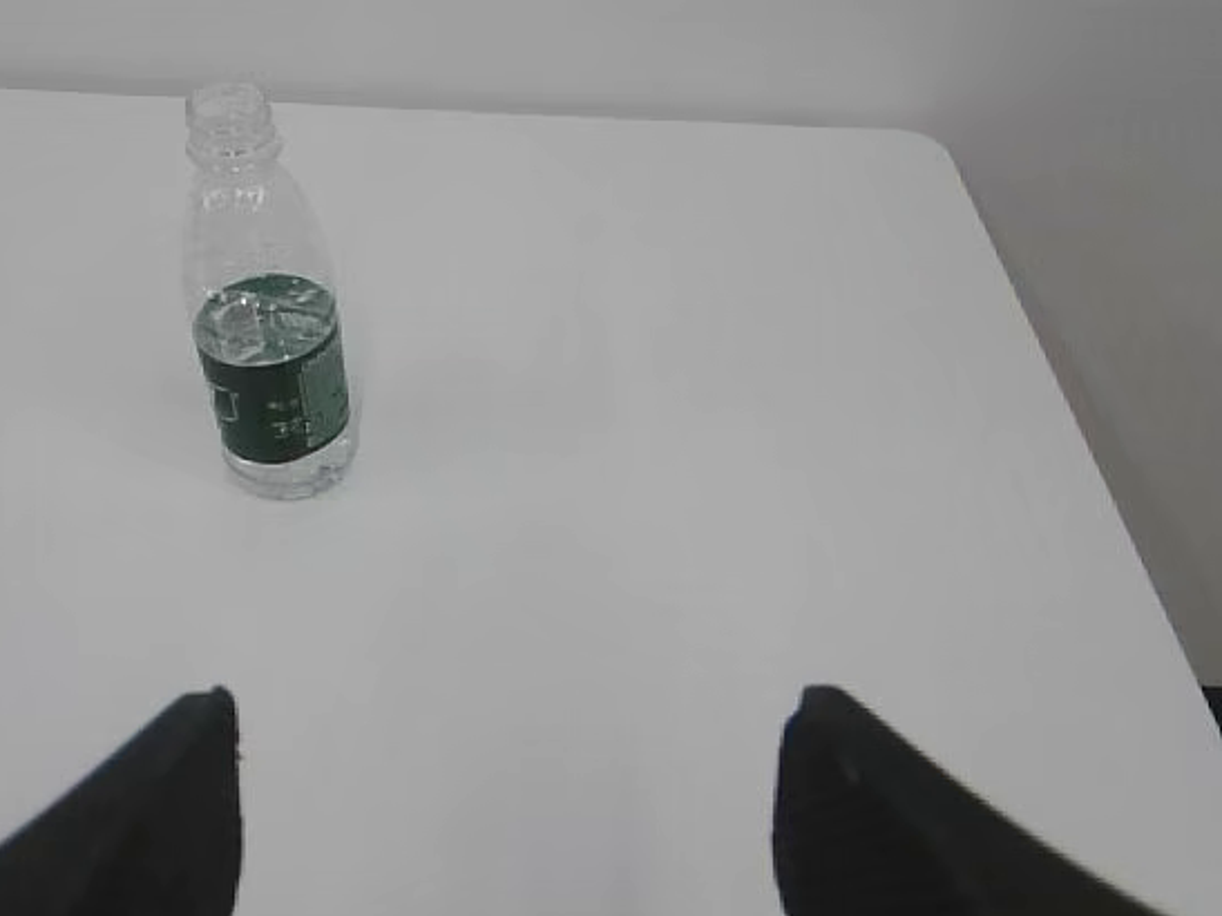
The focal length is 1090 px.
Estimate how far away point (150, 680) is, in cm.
40.6
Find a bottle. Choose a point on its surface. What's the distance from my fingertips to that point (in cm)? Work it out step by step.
Where the fingertips would meet: at (501, 726), depth ~ 12.1 cm
Bottle: at (262, 300), depth ~ 41.2 cm
Forward = object depth - fingertip depth = 41.2 - 12.1 = 29.1 cm
Right of the fingertips ~ -9.2 cm
Down from the fingertips ~ -9.9 cm
Total distance = sqrt(forward**2 + right**2 + down**2) = sqrt(29.1**2 + (-9.2)**2 + (-9.9)**2) = 32.1 cm
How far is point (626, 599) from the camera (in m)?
0.443
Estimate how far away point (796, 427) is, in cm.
51.8
